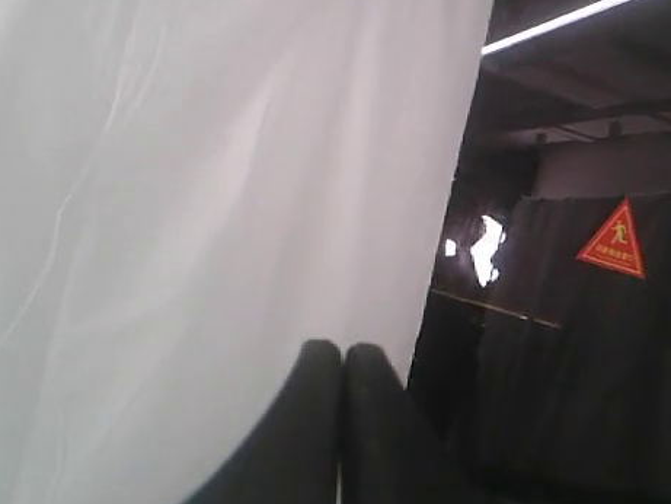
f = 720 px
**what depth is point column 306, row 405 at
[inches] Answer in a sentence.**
That's 3.7 inches.

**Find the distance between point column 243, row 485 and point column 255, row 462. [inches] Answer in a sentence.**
It's about 0.2 inches.

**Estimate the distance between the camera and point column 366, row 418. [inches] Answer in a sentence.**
It's 3.6 inches away.

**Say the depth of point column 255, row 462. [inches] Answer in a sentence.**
The camera is 3.2 inches from point column 255, row 462.

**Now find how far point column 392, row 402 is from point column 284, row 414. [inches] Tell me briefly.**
Close to 0.6 inches.

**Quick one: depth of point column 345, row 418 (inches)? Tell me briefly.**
Approximately 3.7 inches.

